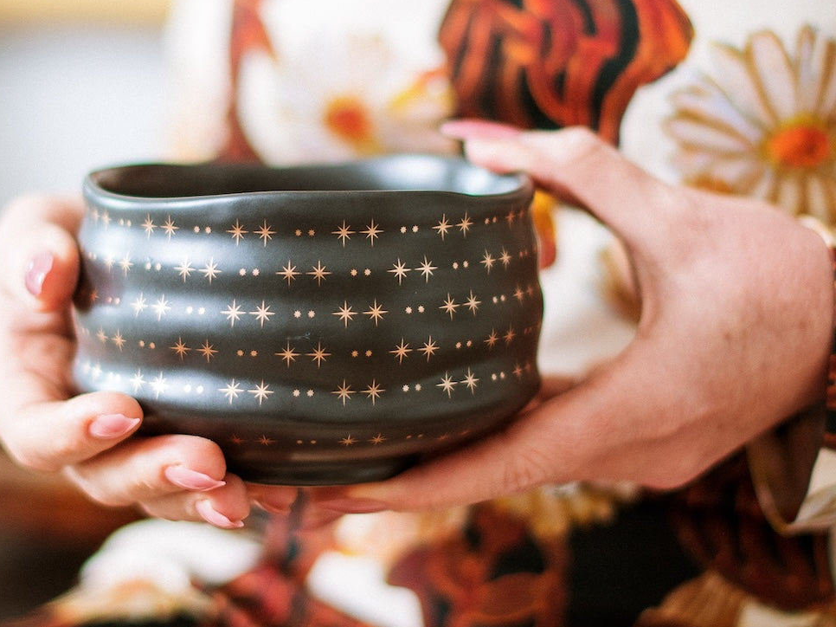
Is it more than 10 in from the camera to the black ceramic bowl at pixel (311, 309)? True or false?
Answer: true
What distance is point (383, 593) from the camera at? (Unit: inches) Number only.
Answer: 22
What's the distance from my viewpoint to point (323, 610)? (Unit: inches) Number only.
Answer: 23
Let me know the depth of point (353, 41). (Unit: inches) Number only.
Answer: 23
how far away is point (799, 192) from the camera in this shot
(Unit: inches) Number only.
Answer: 21
